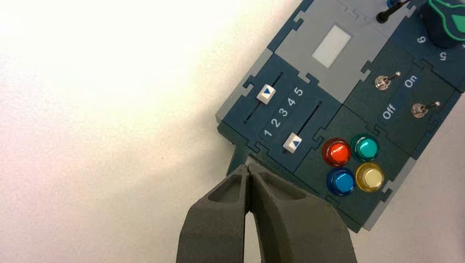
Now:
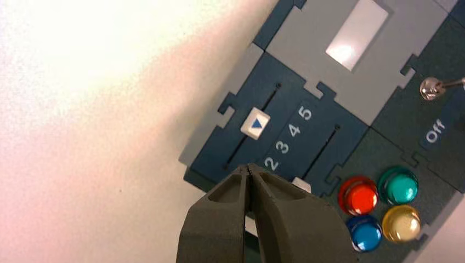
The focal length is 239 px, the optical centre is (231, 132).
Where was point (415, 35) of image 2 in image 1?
[368, 50]
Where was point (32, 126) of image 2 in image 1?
[110, 104]
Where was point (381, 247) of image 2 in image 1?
[356, 195]
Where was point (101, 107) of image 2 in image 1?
[158, 95]
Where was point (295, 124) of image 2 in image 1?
[292, 98]
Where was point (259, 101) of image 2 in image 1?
[269, 82]
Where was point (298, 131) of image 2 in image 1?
[293, 102]
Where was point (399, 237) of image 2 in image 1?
[367, 184]
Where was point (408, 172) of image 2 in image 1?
[372, 139]
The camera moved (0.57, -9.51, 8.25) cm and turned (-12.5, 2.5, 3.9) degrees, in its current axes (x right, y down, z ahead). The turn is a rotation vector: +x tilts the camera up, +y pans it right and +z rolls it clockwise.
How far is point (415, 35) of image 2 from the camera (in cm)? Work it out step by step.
Same point in image 1: (368, 50)
Lens distortion: small
Corrected for the turn = (368, 50) rotated by (12.5, -2.5, -3.9) degrees = (361, -21)
Parallax in y = -21 − 35 = -56 px
Pixels from centre = -21 − 132 = -153 px
Depth = (focal length × move down − pixels from centre × move ahead) ÷ parallax = (239 × (-9.51) − (-153) × 8.25) ÷ (-56) = (-2272.89 − (-1262.25)) ÷ (-56) = -1010.64 ÷ (-56) = 18.0 cm
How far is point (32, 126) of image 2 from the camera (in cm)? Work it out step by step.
Same point in image 1: (110, 104)
Lens distortion: small
Corrected for the turn = (110, 104) rotated by (12.5, -2.5, -3.9) degrees = (87, 57)
Parallax in y = 57 − 126 = -69 px
Pixels from centre = 57 − 132 = -75 px
Depth = (focal length × move down − pixels from centre × move ahead) ÷ parallax = (239 × (-9.51) − (-75) × 8.25) ÷ (-69) = (-2272.89 − (-618.75)) ÷ (-69) = -1654.14 ÷ (-69) = 24.0 cm
